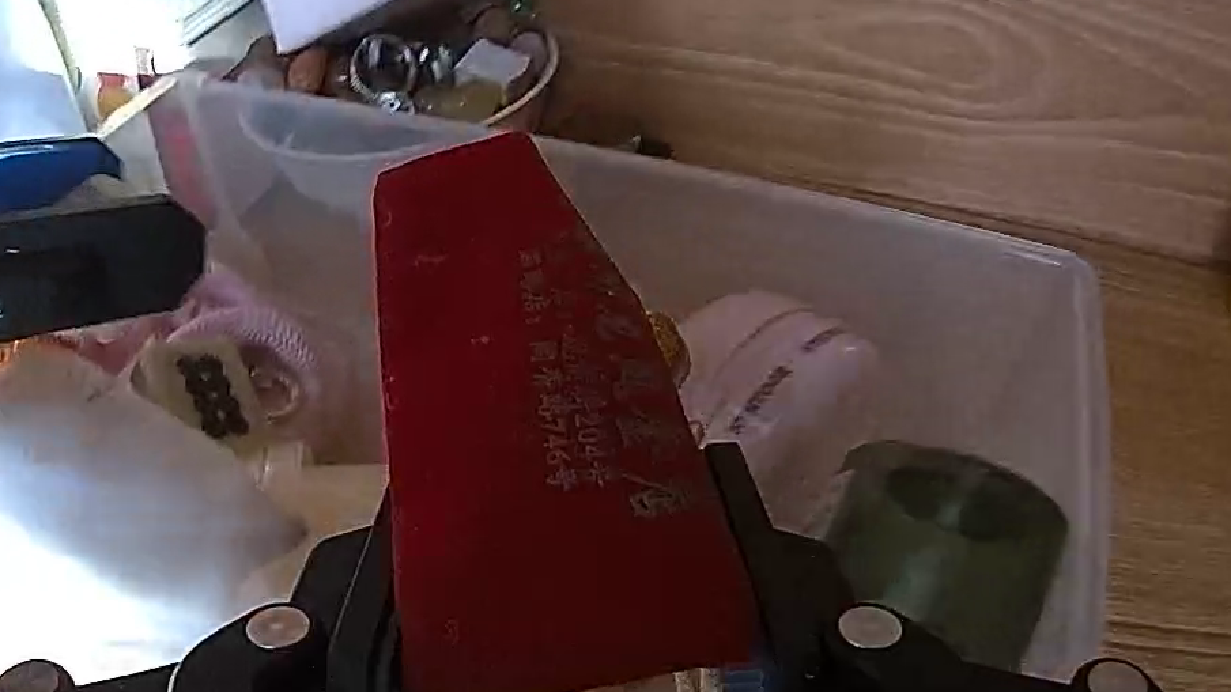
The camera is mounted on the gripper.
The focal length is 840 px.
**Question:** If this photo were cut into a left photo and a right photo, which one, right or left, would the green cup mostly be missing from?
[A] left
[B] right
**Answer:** [A] left

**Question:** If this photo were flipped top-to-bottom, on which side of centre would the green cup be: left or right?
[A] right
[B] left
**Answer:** [A] right

